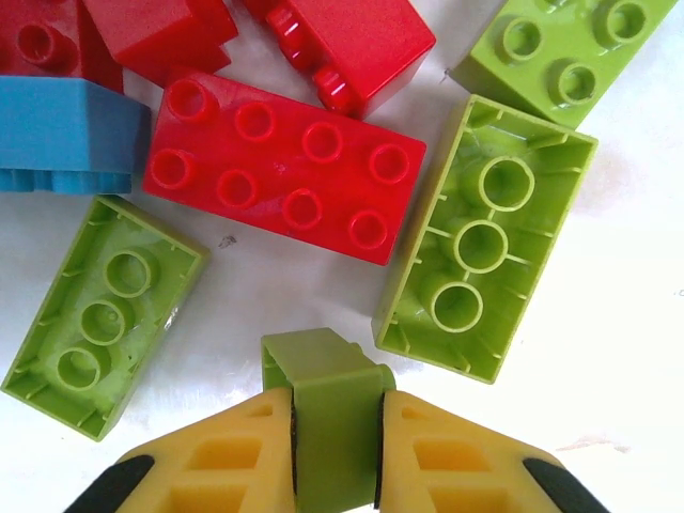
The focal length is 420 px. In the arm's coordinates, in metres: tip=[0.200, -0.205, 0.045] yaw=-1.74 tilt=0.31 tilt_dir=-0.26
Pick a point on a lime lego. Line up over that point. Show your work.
Lime lego: pixel (322, 364)
Going straight down, the gripper lands at: (338, 413)
Gap right in the image ≈ -0.003 m
Gap up in the image ≈ 0.013 m
Image right, in the arm's axes = (cos(yaw), sin(yaw)) = (cos(-1.74), sin(-1.74)) = (-0.168, -0.986)
Image up, in the arm's axes = (-sin(yaw), cos(yaw)) = (0.986, -0.168)
Move = gap right * image right + gap up * image up = -0.003 * (-0.168, -0.986) + 0.013 * (0.986, -0.168) = (0.013, 0.001) m
New position = tip + move = (0.200, -0.205) + (0.013, 0.001) = (0.213, -0.204) m
Distance to move = sqrt(0.013^2 + 0.001^2) = 0.013 m
Already lined up (within 0.02 m)? 0.013 < 0.02, so yes
